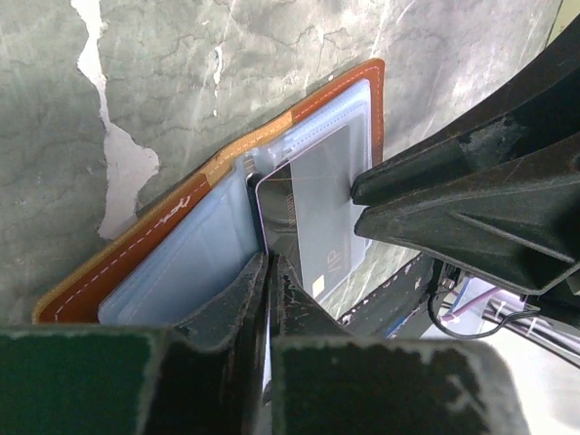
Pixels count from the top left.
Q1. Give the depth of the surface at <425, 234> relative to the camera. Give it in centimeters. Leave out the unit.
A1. 15.4

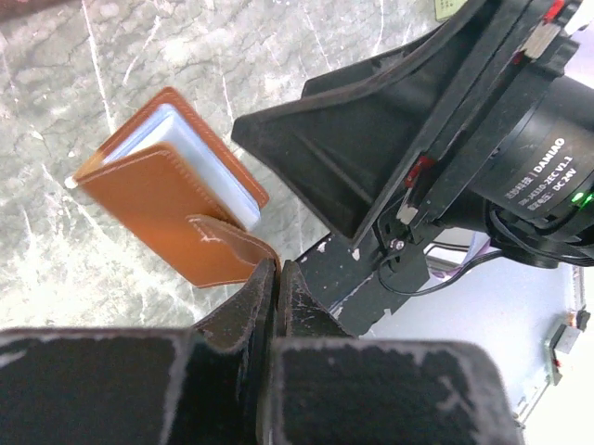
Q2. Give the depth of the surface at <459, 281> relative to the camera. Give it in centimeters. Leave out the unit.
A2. 44.2

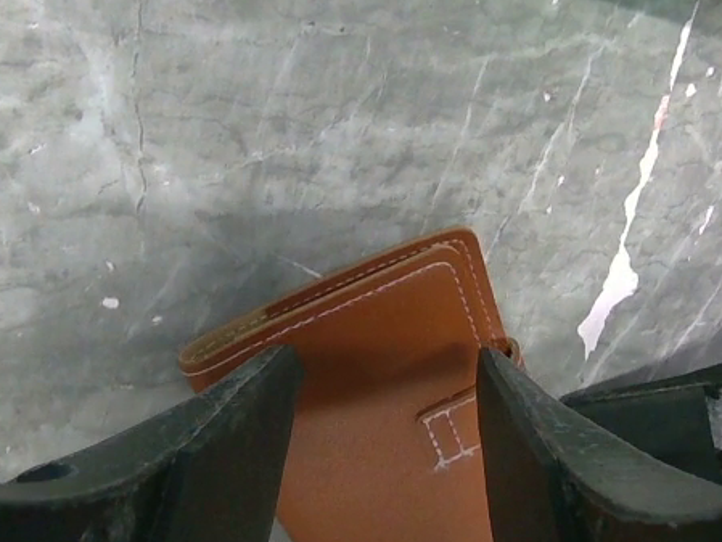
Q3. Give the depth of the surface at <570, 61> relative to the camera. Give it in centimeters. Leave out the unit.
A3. 16.9

